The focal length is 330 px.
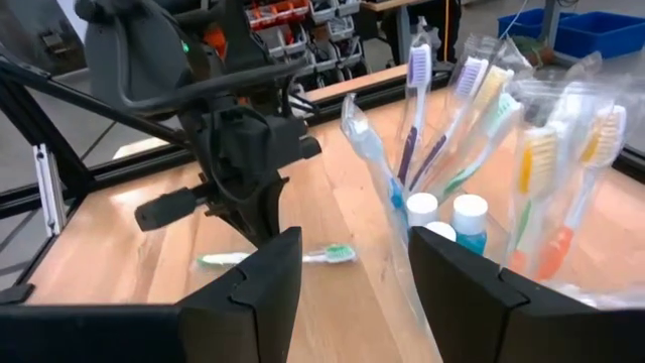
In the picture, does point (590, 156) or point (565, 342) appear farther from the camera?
point (590, 156)

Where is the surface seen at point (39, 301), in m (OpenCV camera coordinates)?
(-0.340, 0.141, 0.387)

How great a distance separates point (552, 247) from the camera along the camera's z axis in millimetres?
186

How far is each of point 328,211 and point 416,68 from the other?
0.699 ft

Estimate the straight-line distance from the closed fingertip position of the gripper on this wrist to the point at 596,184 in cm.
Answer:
14.2

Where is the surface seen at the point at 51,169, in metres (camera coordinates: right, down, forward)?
(-0.442, -0.023, 0.526)

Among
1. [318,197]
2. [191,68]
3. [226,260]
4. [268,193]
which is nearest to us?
[191,68]

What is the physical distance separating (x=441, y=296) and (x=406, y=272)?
240 millimetres

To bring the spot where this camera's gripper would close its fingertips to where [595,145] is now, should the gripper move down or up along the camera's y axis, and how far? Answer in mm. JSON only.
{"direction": "up", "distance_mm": 37}

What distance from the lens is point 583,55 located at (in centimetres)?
237.8

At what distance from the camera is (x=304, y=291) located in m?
0.318

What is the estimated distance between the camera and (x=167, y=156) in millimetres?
605

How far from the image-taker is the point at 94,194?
0.583 meters

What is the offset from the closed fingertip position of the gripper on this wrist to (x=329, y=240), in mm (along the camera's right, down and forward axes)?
(-4, 45, 259)

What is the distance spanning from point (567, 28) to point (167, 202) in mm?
3146

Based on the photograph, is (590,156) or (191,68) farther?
(191,68)

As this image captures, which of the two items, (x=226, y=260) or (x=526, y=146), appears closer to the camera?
(x=526, y=146)

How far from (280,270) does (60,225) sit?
0.588m

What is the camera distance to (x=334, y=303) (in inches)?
11.88

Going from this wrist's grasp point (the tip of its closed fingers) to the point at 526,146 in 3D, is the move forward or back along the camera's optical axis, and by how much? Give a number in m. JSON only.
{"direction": "forward", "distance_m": 0.069}

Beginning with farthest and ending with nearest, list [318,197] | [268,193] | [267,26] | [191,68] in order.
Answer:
[267,26] > [318,197] > [268,193] > [191,68]

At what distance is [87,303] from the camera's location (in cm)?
36.8

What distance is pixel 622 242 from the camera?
285 millimetres

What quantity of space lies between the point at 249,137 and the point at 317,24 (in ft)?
6.713

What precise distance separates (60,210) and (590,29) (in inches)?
134.38

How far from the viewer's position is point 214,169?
0.263 metres

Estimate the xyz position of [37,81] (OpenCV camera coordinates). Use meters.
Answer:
(-0.424, -0.152, 0.480)
